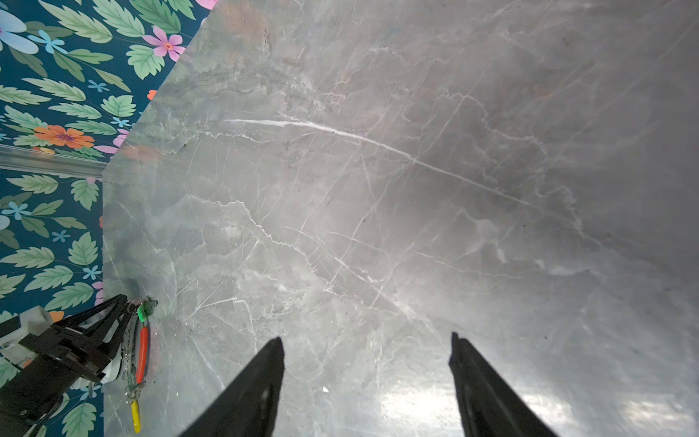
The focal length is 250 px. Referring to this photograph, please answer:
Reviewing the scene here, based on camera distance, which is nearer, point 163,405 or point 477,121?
point 477,121

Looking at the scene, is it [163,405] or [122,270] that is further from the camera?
[122,270]

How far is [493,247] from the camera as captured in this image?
14.4cm

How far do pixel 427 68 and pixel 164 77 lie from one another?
556mm

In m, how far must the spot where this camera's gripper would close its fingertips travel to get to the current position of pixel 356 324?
0.101

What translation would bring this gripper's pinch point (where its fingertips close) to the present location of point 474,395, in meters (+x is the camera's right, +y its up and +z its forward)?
(0.032, 0.001, -0.024)

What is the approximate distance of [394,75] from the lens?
187 mm

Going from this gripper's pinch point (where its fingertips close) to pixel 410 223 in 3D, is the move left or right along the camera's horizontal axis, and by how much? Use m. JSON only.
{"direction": "right", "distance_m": 0.032}

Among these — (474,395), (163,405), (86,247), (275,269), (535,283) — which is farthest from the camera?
(86,247)

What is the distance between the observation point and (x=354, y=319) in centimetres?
19.2

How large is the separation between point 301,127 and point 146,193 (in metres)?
0.409

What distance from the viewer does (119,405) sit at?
45.8 cm

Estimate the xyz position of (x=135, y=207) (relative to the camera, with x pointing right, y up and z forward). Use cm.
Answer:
(-45.6, 0.5, 48.2)

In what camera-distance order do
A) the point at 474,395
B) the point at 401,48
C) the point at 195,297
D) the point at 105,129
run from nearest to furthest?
the point at 474,395 < the point at 401,48 < the point at 195,297 < the point at 105,129

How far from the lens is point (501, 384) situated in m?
0.064

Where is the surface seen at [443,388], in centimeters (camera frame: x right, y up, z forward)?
(2.2, -4.7, 7.0)

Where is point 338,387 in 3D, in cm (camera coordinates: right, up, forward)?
(-2.3, -13.3, 19.6)

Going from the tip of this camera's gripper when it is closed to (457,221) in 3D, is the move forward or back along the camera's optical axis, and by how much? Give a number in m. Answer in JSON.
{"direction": "forward", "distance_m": 0.061}

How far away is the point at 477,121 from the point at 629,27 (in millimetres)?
75

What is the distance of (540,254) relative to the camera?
13.1 centimetres

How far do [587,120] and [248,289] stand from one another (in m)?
0.307

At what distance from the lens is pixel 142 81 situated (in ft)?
1.559

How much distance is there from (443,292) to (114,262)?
0.702 meters

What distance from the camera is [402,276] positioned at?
0.172 m

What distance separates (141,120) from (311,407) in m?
0.596

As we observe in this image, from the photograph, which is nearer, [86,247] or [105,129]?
[105,129]

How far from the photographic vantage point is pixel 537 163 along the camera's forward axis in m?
0.135
